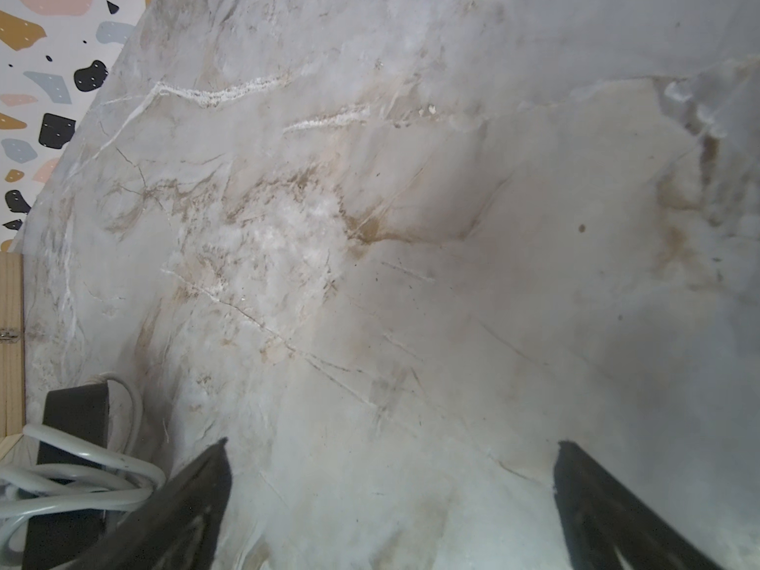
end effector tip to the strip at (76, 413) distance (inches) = 10
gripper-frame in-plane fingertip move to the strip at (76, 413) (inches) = left: 8 and down: 3
